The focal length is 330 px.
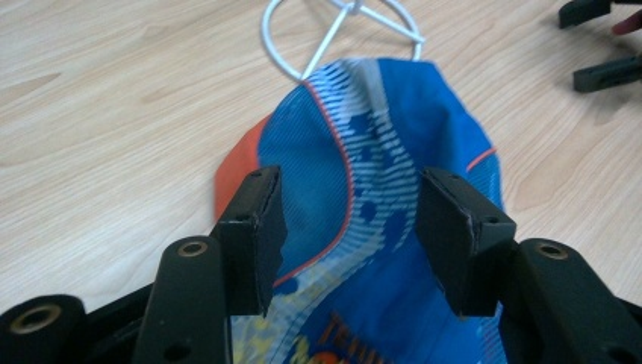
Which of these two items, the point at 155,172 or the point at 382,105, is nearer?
the point at 382,105

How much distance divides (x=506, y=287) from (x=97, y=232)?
0.209 m

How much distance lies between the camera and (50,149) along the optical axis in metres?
0.207

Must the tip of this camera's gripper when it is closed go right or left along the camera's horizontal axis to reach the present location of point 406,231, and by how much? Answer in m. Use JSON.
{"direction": "right", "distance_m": 0.029}

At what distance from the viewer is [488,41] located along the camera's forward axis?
0.303 metres

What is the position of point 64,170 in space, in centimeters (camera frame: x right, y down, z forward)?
(-16.0, -0.7, 20.3)

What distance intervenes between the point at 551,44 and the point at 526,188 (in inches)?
6.81

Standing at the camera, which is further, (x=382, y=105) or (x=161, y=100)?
(x=161, y=100)

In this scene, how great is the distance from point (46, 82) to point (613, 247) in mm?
415

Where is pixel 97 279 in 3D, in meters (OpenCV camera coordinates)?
(-0.123, 0.055, 0.181)

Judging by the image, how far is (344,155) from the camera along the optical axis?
179 mm

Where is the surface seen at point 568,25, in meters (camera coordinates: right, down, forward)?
(0.245, -0.154, 0.319)

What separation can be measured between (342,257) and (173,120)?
15.4 cm

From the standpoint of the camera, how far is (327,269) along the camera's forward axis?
0.160 metres

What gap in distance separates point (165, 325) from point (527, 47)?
370mm

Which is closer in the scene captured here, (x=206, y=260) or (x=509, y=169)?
(x=206, y=260)

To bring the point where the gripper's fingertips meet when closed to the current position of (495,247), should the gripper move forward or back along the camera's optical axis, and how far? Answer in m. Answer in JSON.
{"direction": "back", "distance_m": 0.040}

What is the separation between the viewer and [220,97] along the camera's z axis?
0.242 m

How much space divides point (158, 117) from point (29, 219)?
95mm

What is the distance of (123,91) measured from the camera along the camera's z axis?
23.3 centimetres

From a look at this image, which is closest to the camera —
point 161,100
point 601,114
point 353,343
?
point 353,343

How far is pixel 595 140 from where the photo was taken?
26.9 centimetres

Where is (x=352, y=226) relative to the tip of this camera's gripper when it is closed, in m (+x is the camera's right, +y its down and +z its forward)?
(0.007, 0.017, 0.061)

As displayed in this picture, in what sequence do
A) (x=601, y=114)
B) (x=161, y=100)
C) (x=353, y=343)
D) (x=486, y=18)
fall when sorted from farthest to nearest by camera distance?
(x=486, y=18) > (x=601, y=114) > (x=161, y=100) > (x=353, y=343)

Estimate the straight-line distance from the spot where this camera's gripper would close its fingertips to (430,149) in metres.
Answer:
0.052

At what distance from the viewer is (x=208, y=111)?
0.236 metres

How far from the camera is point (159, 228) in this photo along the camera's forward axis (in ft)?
0.648
